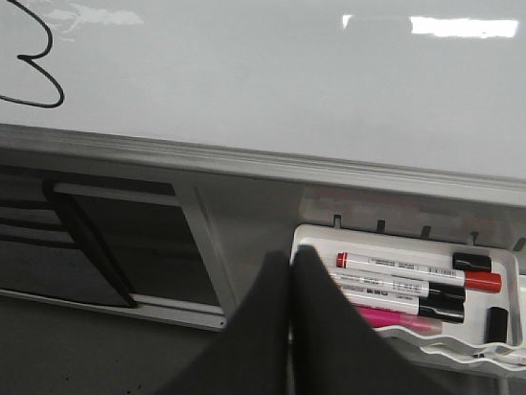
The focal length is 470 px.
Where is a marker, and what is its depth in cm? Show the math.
Location: (475, 280)
Edges: (336, 258), (501, 284)
Size in the image = √((501 − 336)² + (284 − 258)²) = 167 px
True size ≈ 14.4 cm
Depth = focal length × true size ÷ size in the image = 470 × 14.4 ÷ 167 = 40.5 cm
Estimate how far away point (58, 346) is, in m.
1.096
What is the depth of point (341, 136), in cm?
31.3
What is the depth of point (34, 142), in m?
0.353
